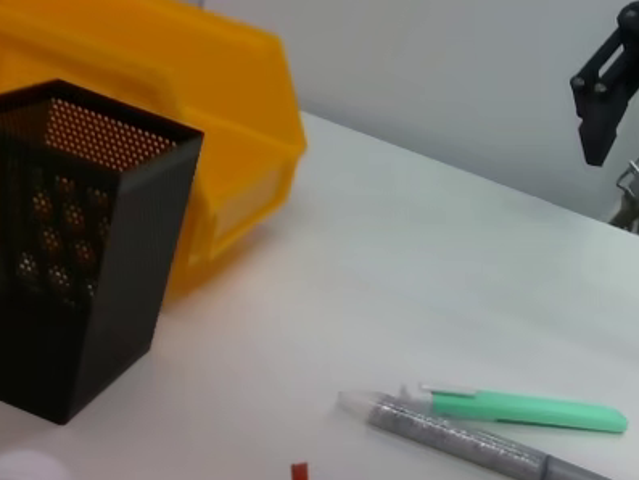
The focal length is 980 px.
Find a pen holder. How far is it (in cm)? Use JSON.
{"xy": [65, 184], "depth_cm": 35.9}
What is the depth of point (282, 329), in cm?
50.7
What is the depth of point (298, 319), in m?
0.522
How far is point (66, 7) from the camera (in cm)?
59.6
